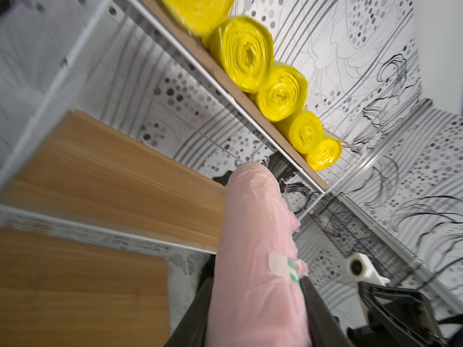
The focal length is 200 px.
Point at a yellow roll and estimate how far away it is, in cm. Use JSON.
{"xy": [240, 41], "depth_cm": 15.1}
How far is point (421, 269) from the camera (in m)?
0.596
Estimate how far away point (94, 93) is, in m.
0.380
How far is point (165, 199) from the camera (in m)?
0.264
